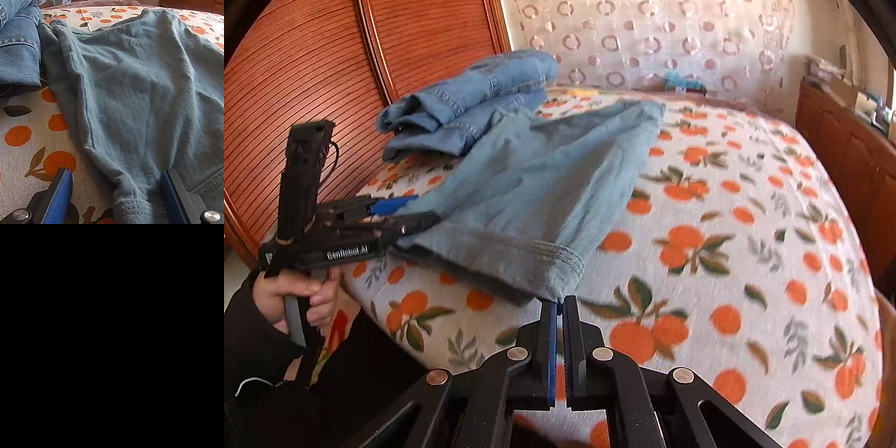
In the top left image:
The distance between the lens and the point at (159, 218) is 4.0 inches.
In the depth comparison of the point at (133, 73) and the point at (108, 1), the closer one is the point at (133, 73).
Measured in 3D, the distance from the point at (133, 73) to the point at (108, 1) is 50.0 inches.
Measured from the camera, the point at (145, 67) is 8.0 inches away.
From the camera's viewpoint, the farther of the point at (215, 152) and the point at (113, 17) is the point at (113, 17).
